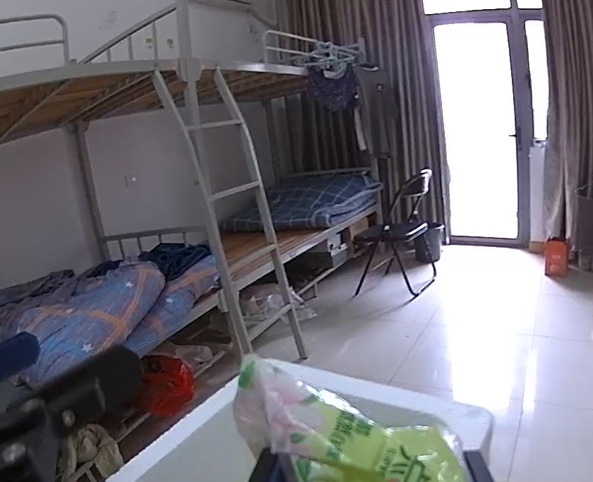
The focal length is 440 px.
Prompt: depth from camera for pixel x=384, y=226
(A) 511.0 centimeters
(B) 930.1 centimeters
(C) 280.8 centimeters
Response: (C)

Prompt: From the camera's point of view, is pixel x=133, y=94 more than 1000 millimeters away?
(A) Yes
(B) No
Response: (A)

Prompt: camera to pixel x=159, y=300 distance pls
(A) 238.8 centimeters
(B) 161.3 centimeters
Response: (B)

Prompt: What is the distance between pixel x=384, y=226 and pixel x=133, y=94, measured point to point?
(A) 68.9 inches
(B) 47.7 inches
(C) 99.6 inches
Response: (A)

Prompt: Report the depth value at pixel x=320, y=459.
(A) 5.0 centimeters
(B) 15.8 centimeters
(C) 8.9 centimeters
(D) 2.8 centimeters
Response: (C)

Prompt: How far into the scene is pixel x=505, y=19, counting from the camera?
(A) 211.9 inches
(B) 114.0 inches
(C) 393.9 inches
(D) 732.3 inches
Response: (B)

